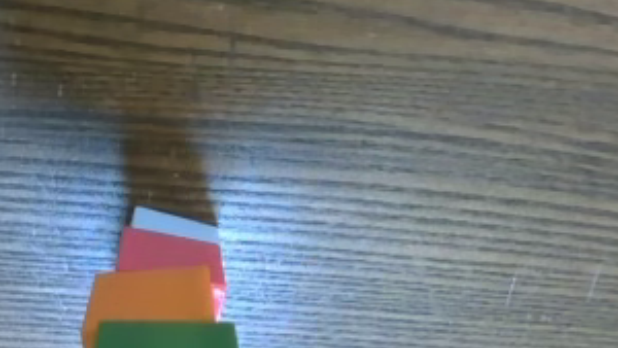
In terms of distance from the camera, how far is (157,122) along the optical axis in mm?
190

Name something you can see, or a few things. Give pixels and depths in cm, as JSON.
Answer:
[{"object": "white cube", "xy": [178, 223], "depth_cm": 19.6}]

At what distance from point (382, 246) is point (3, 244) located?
116 millimetres

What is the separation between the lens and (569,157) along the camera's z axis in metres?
0.217

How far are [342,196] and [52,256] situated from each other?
0.090m

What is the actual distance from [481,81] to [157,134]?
92 millimetres

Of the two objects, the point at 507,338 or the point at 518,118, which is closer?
the point at 518,118

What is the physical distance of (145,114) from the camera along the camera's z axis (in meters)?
0.189

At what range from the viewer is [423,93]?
20.3 centimetres

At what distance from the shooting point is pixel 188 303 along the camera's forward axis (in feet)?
0.453

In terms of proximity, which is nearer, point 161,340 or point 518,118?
point 161,340

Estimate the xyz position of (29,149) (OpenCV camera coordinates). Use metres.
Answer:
(-0.080, -0.008, 0.185)

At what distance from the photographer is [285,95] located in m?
0.196

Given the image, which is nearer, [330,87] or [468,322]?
[330,87]

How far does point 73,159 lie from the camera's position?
18.9 centimetres

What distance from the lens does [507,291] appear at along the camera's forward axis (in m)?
0.226

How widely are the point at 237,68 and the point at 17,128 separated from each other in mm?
65

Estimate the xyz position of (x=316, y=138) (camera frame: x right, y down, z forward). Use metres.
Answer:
(0.001, -0.010, 0.201)
